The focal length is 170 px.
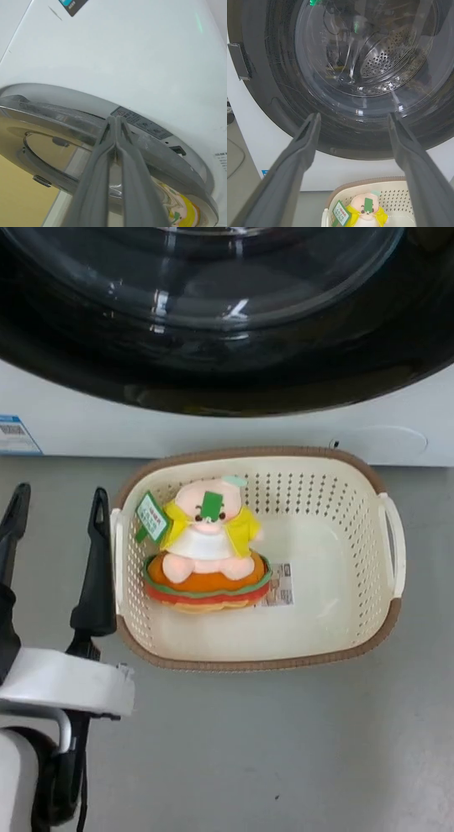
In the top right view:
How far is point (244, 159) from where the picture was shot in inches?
28.65

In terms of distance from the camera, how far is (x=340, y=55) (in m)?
0.350

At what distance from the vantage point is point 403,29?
12.55 inches

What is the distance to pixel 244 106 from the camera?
0.381 metres

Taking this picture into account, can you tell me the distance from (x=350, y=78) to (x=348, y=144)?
0.149m

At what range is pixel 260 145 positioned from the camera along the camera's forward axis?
0.450 metres

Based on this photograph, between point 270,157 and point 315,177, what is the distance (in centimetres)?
14.4

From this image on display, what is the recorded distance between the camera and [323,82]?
0.372 metres

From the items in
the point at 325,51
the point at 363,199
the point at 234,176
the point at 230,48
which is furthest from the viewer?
the point at 234,176

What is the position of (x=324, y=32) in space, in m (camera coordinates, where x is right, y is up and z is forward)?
(-0.031, 0.153, 0.320)

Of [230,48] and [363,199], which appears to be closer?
[230,48]

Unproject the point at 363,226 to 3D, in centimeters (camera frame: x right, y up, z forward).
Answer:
(5.2, -26.2, 39.2)

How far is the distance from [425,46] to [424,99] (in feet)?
0.375

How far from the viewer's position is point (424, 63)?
0.355m

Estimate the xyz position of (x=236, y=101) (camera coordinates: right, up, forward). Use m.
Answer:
(-0.217, 0.026, 0.373)

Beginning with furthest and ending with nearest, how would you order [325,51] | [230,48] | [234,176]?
1. [234,176]
2. [325,51]
3. [230,48]

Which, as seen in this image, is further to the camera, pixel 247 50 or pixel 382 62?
pixel 382 62

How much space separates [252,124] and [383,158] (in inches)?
12.32

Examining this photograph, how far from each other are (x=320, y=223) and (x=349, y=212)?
0.518 ft

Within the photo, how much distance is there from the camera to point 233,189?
2.044 feet

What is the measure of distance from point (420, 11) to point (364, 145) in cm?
29.5

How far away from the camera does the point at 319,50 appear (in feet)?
1.106

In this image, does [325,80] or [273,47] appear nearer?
[273,47]
